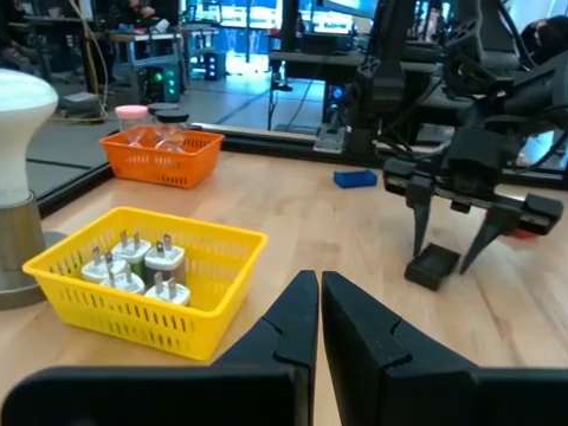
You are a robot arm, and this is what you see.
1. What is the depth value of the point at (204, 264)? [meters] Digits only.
0.352
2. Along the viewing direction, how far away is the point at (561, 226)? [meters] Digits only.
0.513
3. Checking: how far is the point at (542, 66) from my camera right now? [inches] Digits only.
14.6
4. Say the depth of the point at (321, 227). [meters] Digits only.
0.471
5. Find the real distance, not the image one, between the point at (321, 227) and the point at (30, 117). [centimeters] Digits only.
31.4
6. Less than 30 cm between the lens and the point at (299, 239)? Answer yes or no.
no
